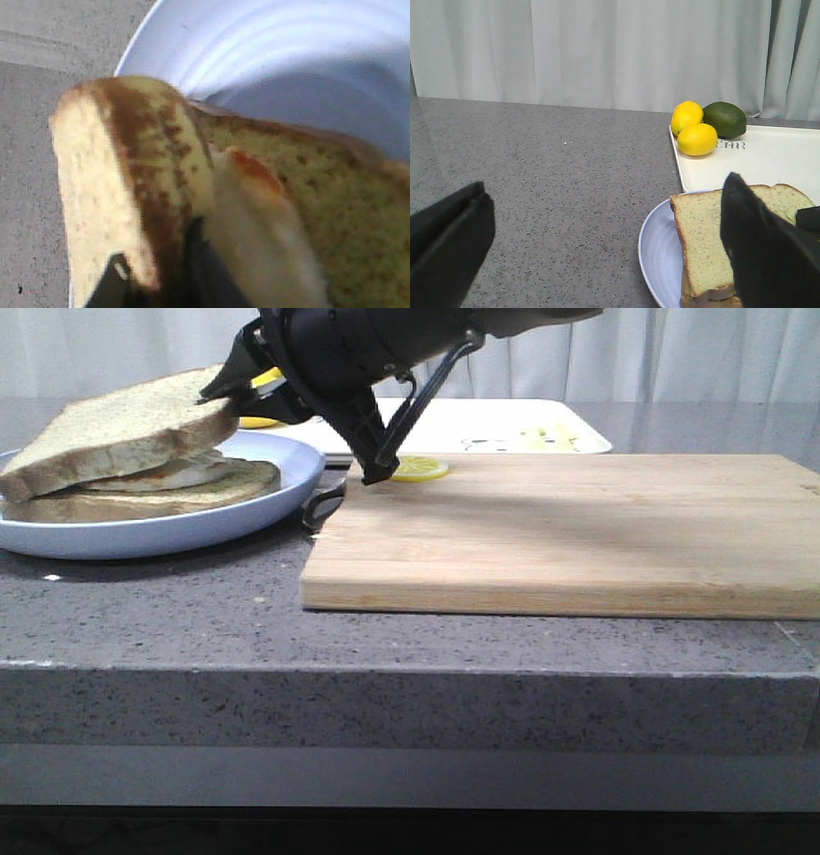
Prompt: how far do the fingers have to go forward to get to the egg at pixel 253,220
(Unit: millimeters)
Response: 21 mm.

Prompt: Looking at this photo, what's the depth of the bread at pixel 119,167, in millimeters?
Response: 104 mm.

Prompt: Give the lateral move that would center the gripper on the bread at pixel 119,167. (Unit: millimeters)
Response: Left 9 mm.

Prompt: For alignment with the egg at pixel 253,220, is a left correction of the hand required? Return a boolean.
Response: False

